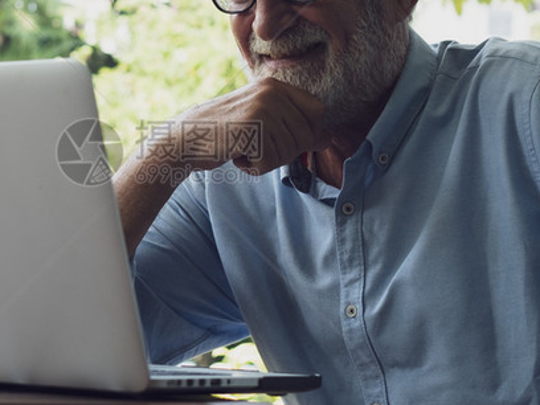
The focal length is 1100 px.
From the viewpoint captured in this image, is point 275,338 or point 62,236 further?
point 275,338

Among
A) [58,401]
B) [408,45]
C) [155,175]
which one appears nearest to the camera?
[58,401]

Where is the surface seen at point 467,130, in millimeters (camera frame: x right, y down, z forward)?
(225, -83, 1281)

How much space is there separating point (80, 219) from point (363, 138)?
0.75 meters

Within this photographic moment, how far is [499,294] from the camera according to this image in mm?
1226

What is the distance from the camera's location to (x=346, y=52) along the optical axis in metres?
1.37

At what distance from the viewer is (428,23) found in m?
7.36

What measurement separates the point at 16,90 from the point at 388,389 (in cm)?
68

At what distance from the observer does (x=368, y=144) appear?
1.31 metres

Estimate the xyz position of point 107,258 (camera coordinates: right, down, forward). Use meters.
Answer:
(-0.10, 0.04, 0.69)

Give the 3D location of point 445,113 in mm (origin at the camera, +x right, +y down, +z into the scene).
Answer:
(206, -106, 1316)

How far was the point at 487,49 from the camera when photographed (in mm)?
1328

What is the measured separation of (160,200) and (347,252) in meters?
0.24

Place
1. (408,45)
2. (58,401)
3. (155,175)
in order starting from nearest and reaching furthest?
(58,401), (155,175), (408,45)

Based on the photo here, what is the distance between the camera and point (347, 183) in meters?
1.31

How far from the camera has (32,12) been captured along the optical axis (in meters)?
7.16

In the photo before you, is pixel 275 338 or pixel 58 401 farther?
pixel 275 338

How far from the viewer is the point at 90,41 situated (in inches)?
192

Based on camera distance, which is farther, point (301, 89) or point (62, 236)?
point (301, 89)

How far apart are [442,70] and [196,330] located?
0.46 m

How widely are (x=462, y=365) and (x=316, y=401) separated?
0.20 metres

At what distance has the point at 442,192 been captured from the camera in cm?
127

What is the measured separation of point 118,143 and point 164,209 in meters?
0.21
